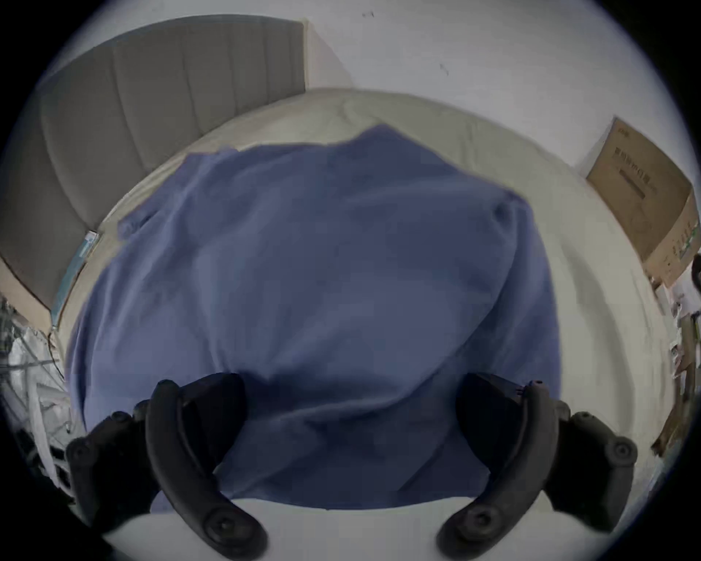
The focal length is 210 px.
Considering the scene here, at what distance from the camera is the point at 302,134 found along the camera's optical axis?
21.5 centimetres

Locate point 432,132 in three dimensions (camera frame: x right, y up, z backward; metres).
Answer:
(0.122, 0.224, -0.245)

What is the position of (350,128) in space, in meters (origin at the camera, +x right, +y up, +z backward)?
(-0.001, 0.205, -0.229)

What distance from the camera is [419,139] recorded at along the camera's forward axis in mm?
220

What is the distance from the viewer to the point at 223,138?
0.23 metres

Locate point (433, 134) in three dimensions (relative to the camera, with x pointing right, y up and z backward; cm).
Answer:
(12.0, 21.3, -23.8)

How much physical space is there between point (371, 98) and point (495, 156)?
0.33m

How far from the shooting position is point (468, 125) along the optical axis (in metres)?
0.32

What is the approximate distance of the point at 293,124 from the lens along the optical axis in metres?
0.24

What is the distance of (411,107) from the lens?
342 mm

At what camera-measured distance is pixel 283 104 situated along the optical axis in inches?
13.61

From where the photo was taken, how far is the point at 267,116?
0.28 meters

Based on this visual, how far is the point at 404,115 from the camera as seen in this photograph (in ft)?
0.95
